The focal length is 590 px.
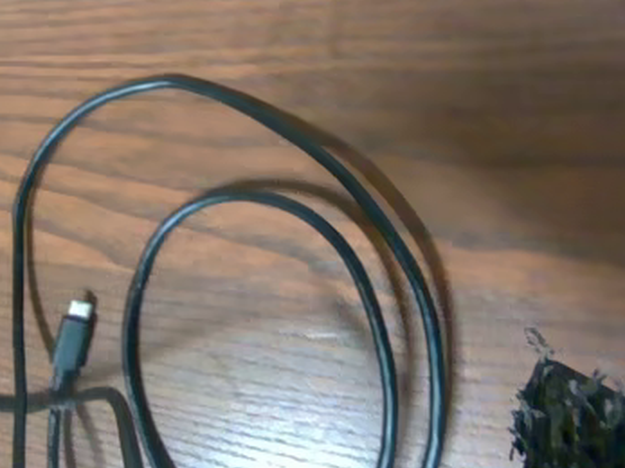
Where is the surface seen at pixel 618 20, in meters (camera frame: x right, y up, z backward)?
(0.090, 0.064, -0.187)

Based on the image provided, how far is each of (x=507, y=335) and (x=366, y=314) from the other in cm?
4.2

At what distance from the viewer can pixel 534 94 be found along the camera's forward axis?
0.626 feet

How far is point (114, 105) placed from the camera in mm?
233

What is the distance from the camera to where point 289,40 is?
21.5cm

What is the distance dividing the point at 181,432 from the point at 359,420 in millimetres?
66

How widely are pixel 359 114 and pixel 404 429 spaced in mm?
104

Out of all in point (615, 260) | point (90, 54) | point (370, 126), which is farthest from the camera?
point (90, 54)

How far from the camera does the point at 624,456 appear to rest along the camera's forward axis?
78 millimetres

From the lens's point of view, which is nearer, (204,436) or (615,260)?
(615,260)

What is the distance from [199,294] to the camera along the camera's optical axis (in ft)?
0.705

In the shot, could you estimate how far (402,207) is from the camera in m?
0.198

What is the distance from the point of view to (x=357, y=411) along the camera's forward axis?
196mm

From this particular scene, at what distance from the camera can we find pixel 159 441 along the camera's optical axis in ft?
0.701

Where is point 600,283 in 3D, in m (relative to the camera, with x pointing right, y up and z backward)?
(0.081, -0.014, -0.182)

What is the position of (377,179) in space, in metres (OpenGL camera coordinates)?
(0.021, 0.019, -0.201)

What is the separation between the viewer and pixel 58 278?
9.16 inches

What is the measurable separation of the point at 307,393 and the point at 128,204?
3.93 inches

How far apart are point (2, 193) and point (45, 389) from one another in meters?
0.090

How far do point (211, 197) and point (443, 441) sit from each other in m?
0.112

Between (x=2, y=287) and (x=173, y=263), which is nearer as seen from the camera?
(x=173, y=263)

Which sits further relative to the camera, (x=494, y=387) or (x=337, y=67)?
(x=337, y=67)

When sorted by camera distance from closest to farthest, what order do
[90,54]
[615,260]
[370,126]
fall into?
[615,260] < [370,126] < [90,54]
